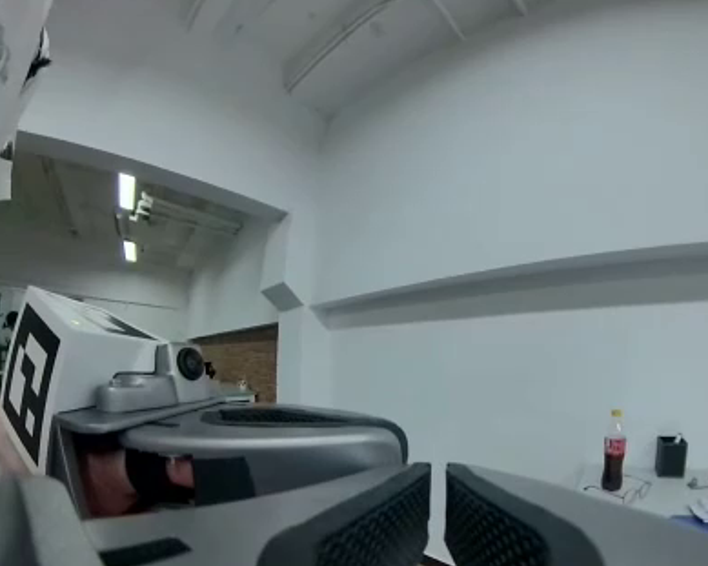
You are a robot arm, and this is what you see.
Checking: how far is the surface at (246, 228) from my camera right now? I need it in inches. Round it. roughly 133 in
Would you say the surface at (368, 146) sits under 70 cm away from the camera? no
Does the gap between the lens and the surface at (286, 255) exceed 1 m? yes
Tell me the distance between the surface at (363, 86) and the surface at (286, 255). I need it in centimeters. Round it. roughly 133 cm
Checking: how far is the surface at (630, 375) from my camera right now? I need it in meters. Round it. roughly 0.56 m
